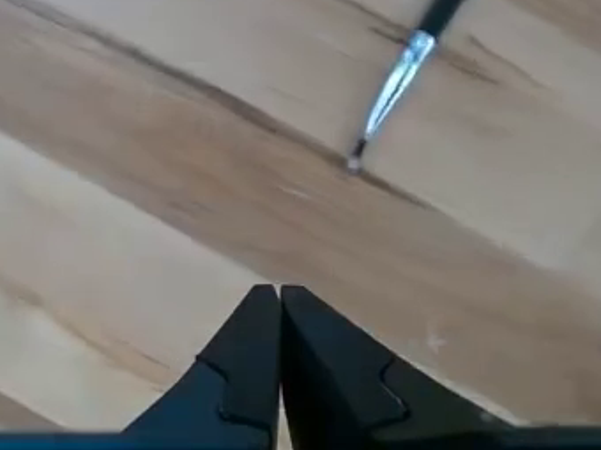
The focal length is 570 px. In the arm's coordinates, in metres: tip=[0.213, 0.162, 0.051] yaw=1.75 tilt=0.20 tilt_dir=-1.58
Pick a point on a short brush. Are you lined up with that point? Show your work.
Short brush: at (430, 32)
Where the gripper would land: (310, 202)
Offset right in the picture ≈ 0.029 m
Offset up in the picture ≈ 0.048 m
Picture right, in the arm's axes = (cos(yaw), sin(yaw)) = (cos(1.75), sin(1.75)) = (-0.178, 0.984)
Picture up, in the arm's axes = (-sin(yaw), cos(yaw)) = (-0.984, -0.178)
Move = offset right · picture right + offset up · picture up = 0.029 · (-0.178, 0.984) + 0.048 · (-0.984, -0.178) = (-0.052, 0.020) m
Goal = tip + move = (0.213, 0.162) + (-0.052, 0.020) = (0.161, 0.182) m
Distance to move = √((-0.052)² + 0.020²) = 0.056 m
Lined up (within 0.02 m)? 0.056 ≥ 0.02, so no
